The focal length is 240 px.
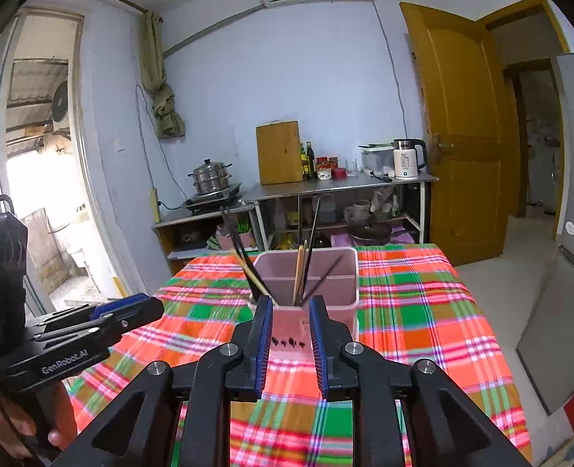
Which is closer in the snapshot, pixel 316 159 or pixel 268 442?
pixel 268 442

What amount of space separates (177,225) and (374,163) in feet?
4.741

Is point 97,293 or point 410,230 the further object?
point 97,293

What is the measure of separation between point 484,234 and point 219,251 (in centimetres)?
198.6

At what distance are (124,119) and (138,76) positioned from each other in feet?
1.274

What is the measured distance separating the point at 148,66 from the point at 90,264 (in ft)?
5.892

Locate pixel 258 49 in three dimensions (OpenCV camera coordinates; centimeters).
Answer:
(-21.6, -139.5, 139.6)

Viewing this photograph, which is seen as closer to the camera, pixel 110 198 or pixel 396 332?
pixel 396 332

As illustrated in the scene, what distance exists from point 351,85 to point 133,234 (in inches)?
70.36

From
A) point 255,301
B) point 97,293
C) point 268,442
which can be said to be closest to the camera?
point 268,442

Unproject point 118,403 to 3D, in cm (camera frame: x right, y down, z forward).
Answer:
(-5.1, 5.0, 4.4)

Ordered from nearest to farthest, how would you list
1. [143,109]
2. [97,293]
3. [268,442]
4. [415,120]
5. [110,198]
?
1. [268,442]
2. [110,198]
3. [143,109]
4. [415,120]
5. [97,293]

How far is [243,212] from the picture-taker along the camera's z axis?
1.442 meters

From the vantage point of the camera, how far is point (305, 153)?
1.644m

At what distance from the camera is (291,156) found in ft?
5.330

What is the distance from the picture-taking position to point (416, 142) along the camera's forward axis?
115.2cm

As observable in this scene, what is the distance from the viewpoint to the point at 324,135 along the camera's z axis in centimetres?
160.8

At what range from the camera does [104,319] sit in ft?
0.384

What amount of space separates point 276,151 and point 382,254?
127.4 centimetres

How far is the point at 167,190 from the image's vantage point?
1607 millimetres

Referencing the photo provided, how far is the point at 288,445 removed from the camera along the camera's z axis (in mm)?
198

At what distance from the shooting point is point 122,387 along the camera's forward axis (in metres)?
0.279

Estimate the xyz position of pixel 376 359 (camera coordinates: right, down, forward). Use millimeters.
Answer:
(30, 42, 68)
